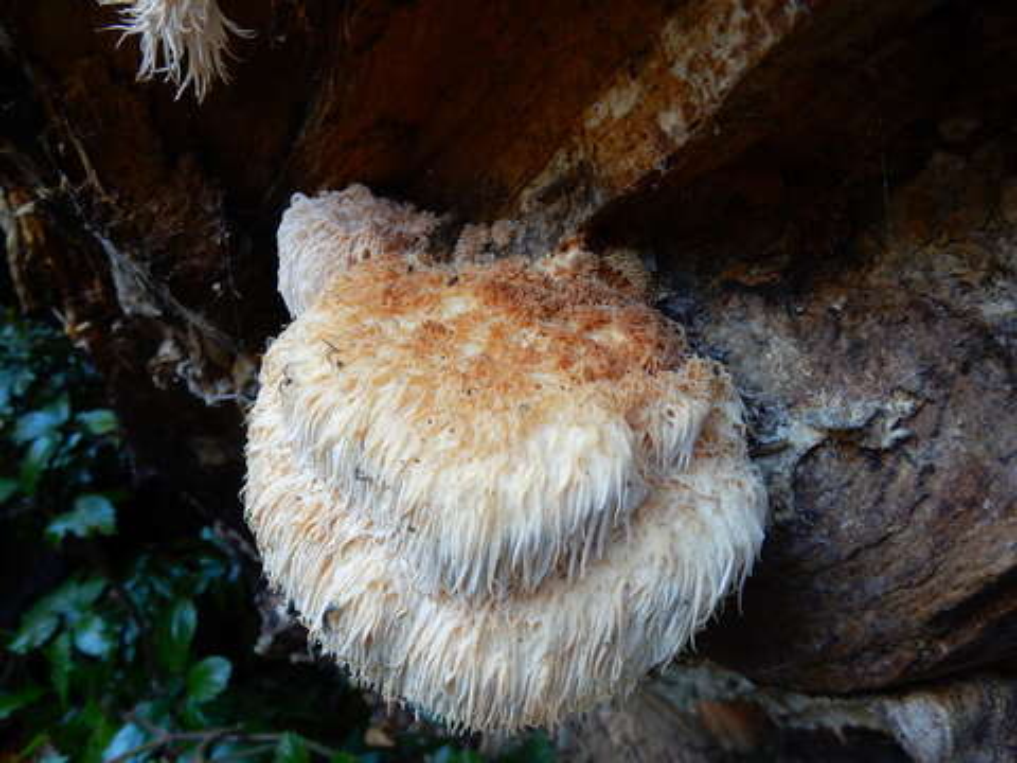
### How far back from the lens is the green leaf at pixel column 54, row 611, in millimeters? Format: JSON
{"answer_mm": 440}

